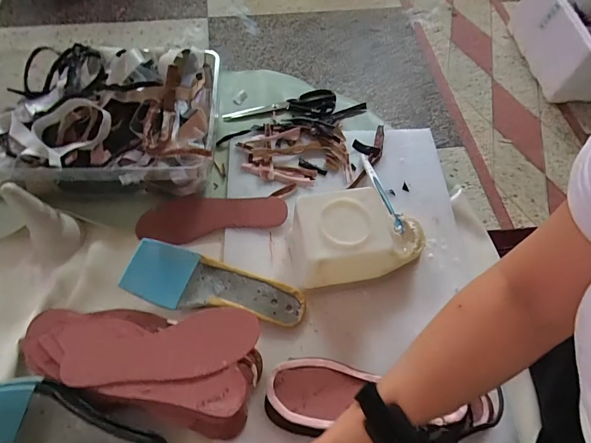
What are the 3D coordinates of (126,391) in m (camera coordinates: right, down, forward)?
(-0.198, 0.199, 0.433)

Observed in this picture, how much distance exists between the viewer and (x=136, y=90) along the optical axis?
57.6 cm

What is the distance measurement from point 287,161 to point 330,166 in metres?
0.07

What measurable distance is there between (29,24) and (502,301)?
249.4 cm

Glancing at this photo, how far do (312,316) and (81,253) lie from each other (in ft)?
1.16

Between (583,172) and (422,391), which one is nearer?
(583,172)

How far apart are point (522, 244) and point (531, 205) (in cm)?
142.1

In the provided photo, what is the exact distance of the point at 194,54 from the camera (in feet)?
2.04

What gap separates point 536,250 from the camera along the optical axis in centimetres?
29.5

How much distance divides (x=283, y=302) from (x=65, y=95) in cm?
47.7

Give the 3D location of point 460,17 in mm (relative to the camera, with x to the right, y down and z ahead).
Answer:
(879, -1087, 1969)

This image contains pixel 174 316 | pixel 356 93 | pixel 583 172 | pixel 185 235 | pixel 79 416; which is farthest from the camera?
pixel 356 93

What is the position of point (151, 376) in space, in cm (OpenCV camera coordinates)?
(-17.1, 18.3, 43.6)

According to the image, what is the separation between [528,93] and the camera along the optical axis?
1.77 metres

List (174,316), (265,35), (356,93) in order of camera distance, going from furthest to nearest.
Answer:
(265,35) → (356,93) → (174,316)

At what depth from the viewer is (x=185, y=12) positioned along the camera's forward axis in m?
2.03

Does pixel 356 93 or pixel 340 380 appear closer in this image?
pixel 340 380

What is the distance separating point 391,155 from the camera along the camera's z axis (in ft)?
2.16

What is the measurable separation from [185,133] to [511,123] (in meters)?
1.63

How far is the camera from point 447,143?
1.60 m

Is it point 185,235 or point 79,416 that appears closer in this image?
point 79,416

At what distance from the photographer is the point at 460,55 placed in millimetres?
1822

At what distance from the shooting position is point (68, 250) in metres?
0.55
